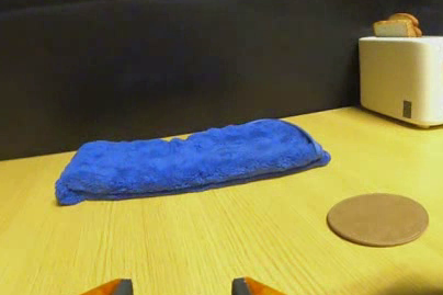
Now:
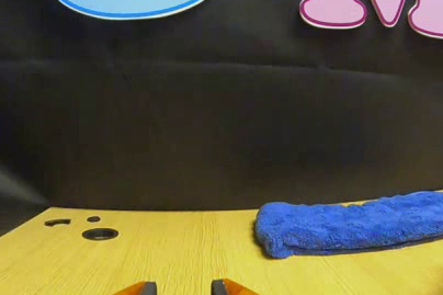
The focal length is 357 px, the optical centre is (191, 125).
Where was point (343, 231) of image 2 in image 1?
[132, 173]
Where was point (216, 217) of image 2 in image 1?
[40, 162]
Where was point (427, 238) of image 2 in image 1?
[233, 180]
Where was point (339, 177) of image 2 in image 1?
[163, 110]
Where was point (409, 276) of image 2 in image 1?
[183, 227]
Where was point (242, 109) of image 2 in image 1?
[40, 53]
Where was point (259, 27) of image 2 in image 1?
out of view
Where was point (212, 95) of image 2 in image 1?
[8, 45]
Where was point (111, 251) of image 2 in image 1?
out of view
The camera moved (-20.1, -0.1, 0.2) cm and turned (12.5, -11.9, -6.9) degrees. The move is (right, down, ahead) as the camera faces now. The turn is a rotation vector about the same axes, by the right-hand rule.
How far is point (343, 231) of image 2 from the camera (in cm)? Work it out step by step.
Match in image 1: (132, 173)
Lens distortion: too large to triangulate
Estimated depth ≈ 43.1 cm
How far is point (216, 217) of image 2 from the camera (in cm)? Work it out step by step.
Match in image 1: (40, 162)
Lens distortion: too large to triangulate
Estimated depth ≈ 61.3 cm
